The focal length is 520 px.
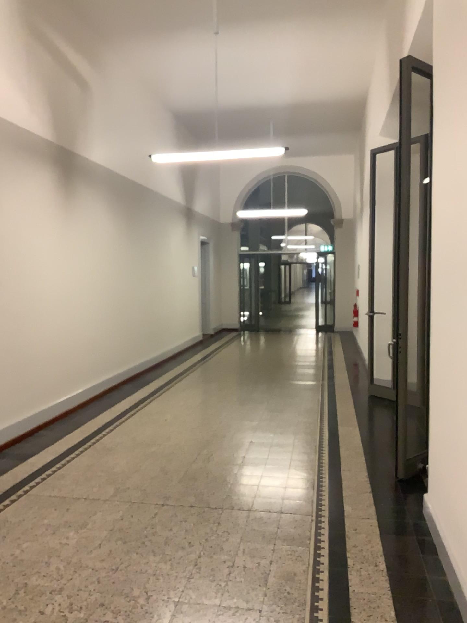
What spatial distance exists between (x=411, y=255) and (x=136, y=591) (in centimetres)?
277

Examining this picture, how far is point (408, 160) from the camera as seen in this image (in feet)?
12.3

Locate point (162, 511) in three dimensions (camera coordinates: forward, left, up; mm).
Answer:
(3375, 452, -1341)

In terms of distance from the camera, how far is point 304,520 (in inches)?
127

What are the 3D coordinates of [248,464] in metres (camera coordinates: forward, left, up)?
(4.19, -0.13, -1.29)

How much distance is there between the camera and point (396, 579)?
262 cm

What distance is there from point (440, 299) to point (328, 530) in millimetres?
1525

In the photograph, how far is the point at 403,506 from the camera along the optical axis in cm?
342

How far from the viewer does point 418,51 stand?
383 centimetres

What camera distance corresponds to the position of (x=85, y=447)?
4.58m

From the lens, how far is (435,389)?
3.07 m

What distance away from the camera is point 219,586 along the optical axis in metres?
2.58

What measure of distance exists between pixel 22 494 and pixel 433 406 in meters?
2.83

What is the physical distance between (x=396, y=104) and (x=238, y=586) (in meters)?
3.38

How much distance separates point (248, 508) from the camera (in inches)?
134

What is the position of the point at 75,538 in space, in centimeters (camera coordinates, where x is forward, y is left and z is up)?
(304, 92, -137)
